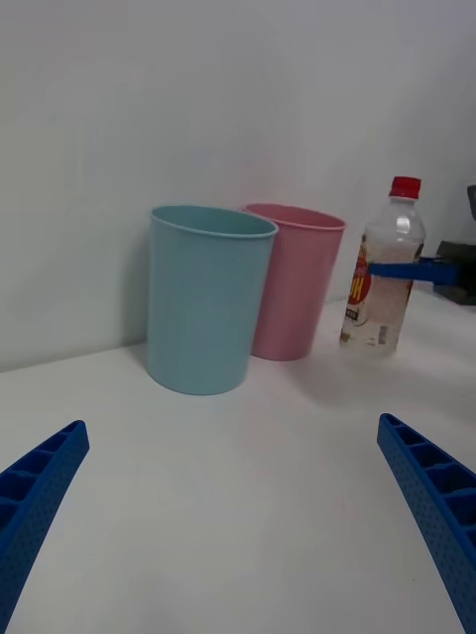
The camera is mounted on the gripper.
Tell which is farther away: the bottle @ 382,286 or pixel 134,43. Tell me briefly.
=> The bottle @ 382,286 is further.
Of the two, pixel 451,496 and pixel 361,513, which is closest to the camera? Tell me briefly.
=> pixel 451,496
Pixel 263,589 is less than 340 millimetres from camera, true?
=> Yes
